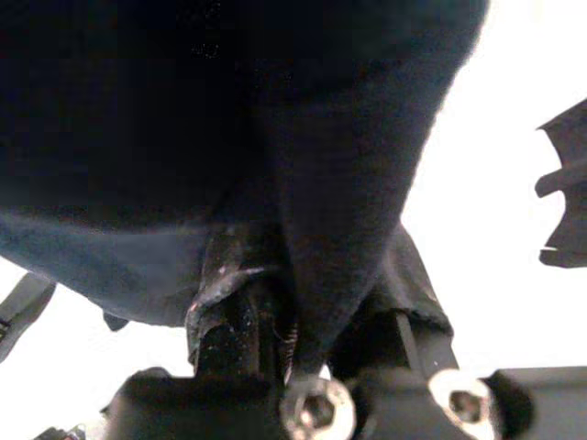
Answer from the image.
The depth of pixel (433, 388) is 2.4 inches.
In this image, the depth of pixel (337, 101) is roughly 2.0 inches.
Between pixel (389, 379) and pixel (94, 385), the one more in the foreground is pixel (389, 379).
From the viewpoint of this photo, pixel (77, 329) is 27.0 inches away.
Straight-line distance, pixel (77, 329) to pixel (433, 388): 30.6 inches.
